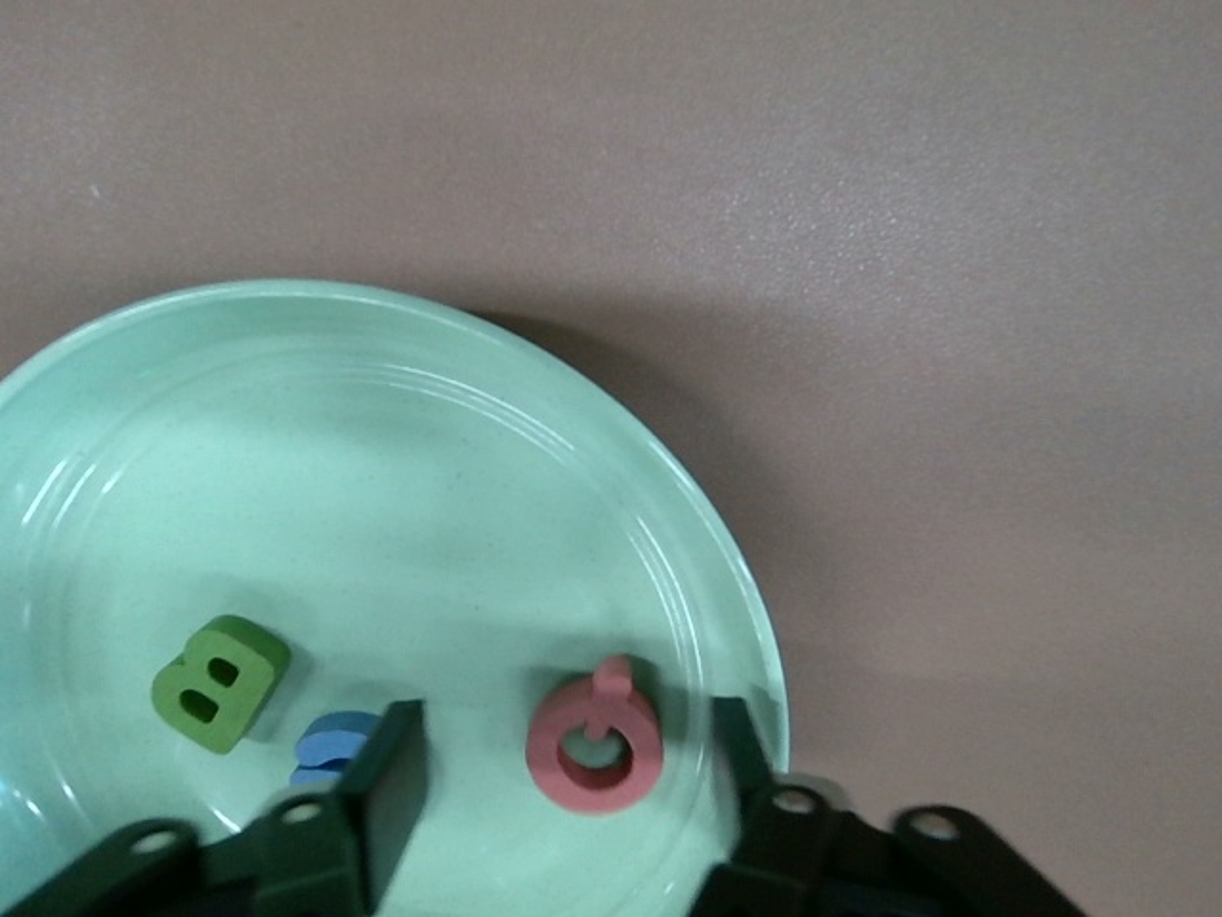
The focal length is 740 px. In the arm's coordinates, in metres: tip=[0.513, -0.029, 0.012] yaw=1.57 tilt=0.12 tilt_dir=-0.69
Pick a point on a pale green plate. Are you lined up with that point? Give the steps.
Pale green plate: pixel (358, 469)
Going straight down, the gripper lands at: (571, 710)
Error right in the image ≈ -0.049 m
Error up in the image ≈ 0.056 m
Image right, in the arm's axes = (cos(yaw), sin(yaw)) = (cos(1.57), sin(1.57)) = (0.001, 1.000)
Image up, in the arm's axes = (-sin(yaw), cos(yaw)) = (-1.000, 0.001)
Move = error right * image right + error up * image up = -0.049 * (0.001, 1.000) + 0.056 * (-1.000, 0.001) = (-0.056, -0.049) m
Goal = tip + move = (0.513, -0.029) + (-0.056, -0.049) = (0.457, -0.078) m
Length of the move = sqrt((-0.056)^2 + (-0.049)^2) = 0.074 m
Lined up (within 0.02 m)? 0.074 >= 0.02, so no
